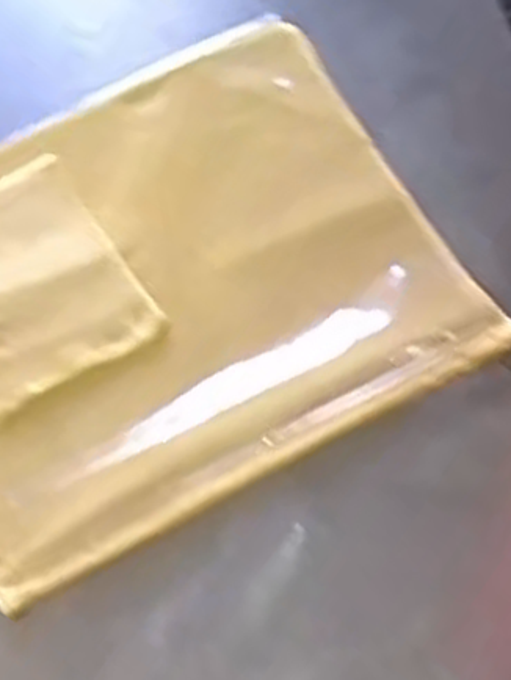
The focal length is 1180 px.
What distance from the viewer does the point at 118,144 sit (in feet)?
1.78

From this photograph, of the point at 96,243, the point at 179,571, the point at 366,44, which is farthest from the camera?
the point at 366,44

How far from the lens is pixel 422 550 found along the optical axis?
47.2cm

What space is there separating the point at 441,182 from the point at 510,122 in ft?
0.15

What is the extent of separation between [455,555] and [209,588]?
100 mm

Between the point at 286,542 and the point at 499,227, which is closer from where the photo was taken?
the point at 286,542

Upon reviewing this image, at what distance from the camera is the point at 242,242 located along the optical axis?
520 mm

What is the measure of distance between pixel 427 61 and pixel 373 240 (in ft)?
0.34

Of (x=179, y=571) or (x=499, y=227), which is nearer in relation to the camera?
(x=179, y=571)

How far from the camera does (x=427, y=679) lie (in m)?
0.45

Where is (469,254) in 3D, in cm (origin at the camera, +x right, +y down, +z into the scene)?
(9.4, -3.7, 52.1)

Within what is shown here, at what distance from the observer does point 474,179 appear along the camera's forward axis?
1.760ft

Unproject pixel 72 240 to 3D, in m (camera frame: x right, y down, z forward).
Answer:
(-0.080, -0.043, 0.522)

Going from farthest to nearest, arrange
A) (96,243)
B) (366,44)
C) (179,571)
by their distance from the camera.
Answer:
1. (366,44)
2. (96,243)
3. (179,571)

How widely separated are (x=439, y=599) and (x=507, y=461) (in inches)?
2.51

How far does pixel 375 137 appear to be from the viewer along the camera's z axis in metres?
0.56

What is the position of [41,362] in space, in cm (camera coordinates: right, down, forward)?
(-9.1, 1.0, 50.0)

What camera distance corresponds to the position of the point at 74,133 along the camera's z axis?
1.789ft

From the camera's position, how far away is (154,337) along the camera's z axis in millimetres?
503

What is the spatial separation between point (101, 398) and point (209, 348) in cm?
5.0

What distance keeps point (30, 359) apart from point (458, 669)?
0.22 meters

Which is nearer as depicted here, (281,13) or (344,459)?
(344,459)

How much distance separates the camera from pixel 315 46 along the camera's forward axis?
0.57 m
